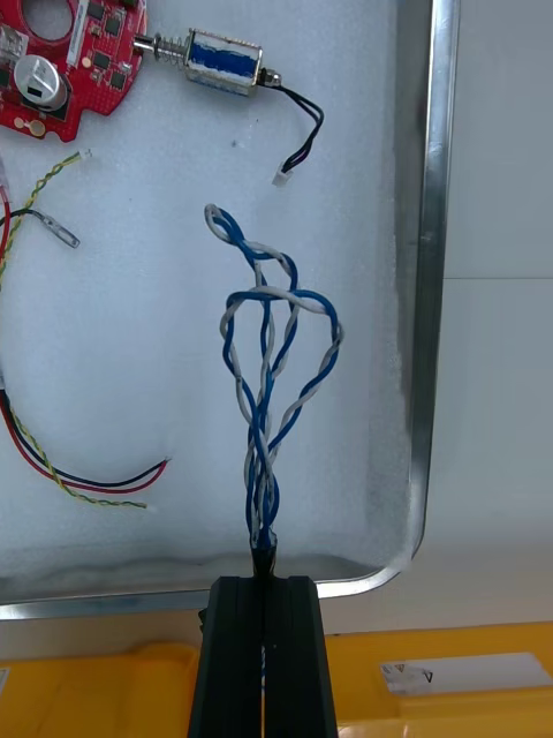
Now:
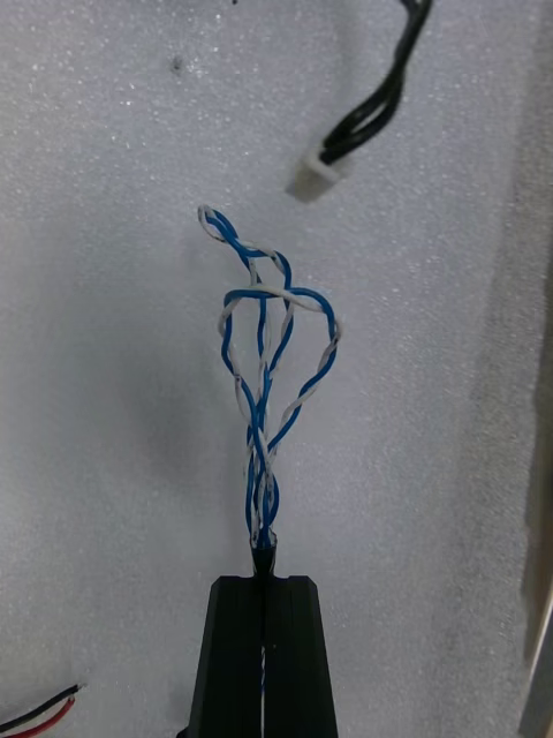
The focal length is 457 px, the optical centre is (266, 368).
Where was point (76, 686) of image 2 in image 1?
[166, 463]
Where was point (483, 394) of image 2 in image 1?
[382, 296]
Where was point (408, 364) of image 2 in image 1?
[341, 277]
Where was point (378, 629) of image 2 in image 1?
[337, 444]
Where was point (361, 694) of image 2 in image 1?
[329, 494]
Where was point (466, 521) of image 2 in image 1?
[381, 372]
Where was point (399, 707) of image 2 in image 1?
[354, 508]
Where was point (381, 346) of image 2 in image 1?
[326, 267]
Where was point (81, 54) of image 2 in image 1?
[198, 140]
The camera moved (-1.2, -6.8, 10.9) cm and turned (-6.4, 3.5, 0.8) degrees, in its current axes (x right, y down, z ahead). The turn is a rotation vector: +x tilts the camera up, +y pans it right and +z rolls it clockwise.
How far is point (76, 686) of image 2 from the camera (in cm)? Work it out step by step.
In image 1: (166, 463)
Lens distortion: small
Without the rotation = (166, 463) rotated by (6.4, -3.5, -0.8) degrees = (139, 413)
Parallax in y = 413 - 686 = -273 px
Pixels from centre = 413 - 368 = 45 px
Depth = (focal length * move down - pixels from centre * move ahead) / parallax = (457 * (-6.8) - 45 * 10.9) / (-273) = (-3107.6 - 490.5) / (-273) = -3598.1 / (-273) = 13.2 cm
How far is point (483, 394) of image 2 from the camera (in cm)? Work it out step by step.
In image 1: (382, 296)
Lens distortion: small
Without the rotation = (382, 296) rotated by (6.4, -3.5, -0.8) degrees = (354, 242)
Parallax in y = 242 - 394 = -152 px
Pixels from centre = 242 - 368 = -126 px
Depth = (focal length * move down - pixels from centre * move ahead) / parallax = (457 * (-6.8) - (-126) * 10.9) / (-152) = (-3107.6 - (-1373.4)) / (-152) = -1734.2 / (-152) = 11.4 cm
